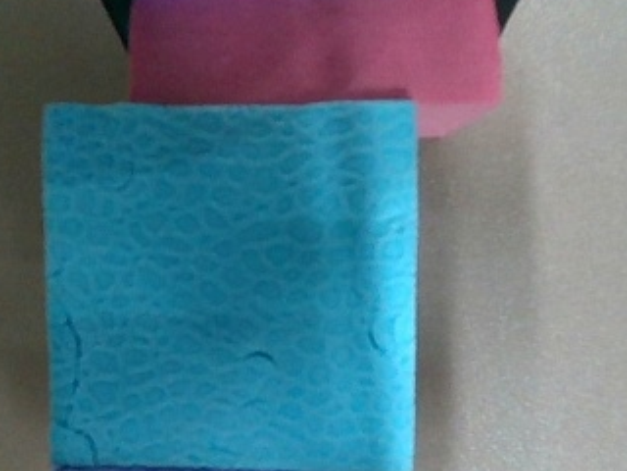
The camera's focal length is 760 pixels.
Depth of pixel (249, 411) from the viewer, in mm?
116 mm

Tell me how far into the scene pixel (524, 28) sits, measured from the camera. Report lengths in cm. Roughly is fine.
18 cm

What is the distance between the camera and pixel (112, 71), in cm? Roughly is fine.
18 cm

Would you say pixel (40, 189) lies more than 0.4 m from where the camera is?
Nope

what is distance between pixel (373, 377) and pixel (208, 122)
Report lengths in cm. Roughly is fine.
5 cm

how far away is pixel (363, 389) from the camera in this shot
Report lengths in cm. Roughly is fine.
12 cm

